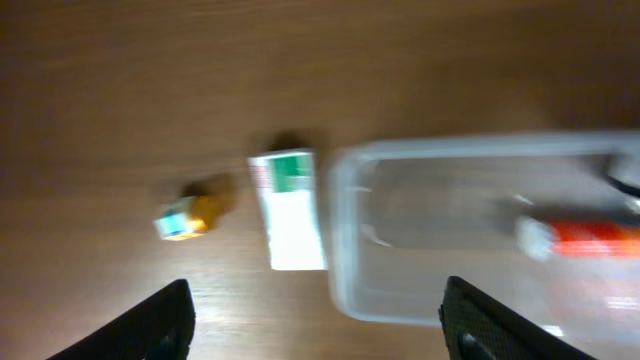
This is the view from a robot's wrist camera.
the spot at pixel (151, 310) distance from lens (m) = 0.074
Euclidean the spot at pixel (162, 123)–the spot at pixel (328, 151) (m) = 0.182
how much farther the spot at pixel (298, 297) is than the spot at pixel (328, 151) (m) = 0.050
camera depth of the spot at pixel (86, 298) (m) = 0.433
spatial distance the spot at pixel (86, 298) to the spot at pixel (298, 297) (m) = 0.298
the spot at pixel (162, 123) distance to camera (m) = 0.347
